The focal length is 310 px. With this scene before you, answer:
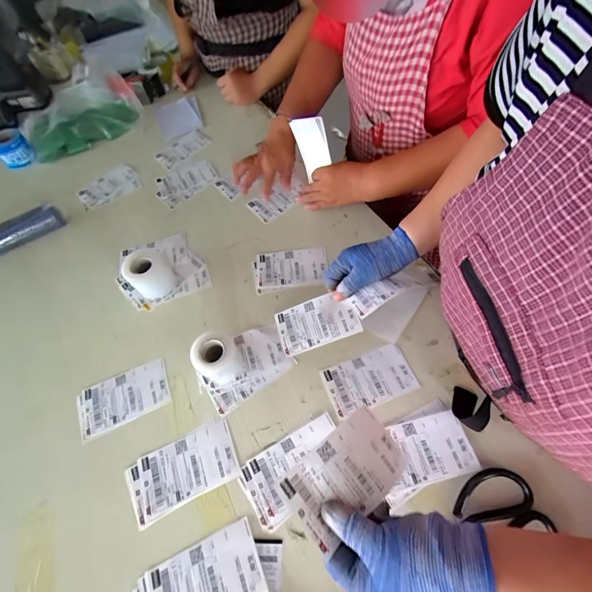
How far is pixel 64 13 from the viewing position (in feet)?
2.400

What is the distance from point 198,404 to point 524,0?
646mm

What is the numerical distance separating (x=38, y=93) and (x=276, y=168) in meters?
0.663

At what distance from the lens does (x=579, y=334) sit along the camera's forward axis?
20.5 cm

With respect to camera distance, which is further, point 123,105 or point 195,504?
point 123,105

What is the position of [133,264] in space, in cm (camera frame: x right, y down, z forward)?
(-26.4, -5.1, 49.8)

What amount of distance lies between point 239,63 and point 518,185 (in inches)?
28.86

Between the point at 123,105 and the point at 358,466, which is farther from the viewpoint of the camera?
the point at 123,105

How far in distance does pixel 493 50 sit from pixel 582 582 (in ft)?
1.748

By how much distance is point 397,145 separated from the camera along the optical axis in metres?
0.570

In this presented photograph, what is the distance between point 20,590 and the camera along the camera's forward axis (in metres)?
0.352

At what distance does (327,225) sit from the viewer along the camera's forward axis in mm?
600

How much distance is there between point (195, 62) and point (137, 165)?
0.323 metres

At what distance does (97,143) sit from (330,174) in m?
0.562

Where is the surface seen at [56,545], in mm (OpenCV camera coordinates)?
(-292, 304, 373)

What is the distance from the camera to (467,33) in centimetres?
38.9

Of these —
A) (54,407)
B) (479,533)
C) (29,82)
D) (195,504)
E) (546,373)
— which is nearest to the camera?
(546,373)

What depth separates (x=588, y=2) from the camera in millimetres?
235

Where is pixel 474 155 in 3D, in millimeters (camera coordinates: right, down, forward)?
(234, -184, 400)

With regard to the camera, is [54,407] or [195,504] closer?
[195,504]

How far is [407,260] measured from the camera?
461mm

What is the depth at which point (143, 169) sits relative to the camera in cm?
68.9

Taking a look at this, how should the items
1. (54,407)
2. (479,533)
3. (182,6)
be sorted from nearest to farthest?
1. (479,533)
2. (54,407)
3. (182,6)
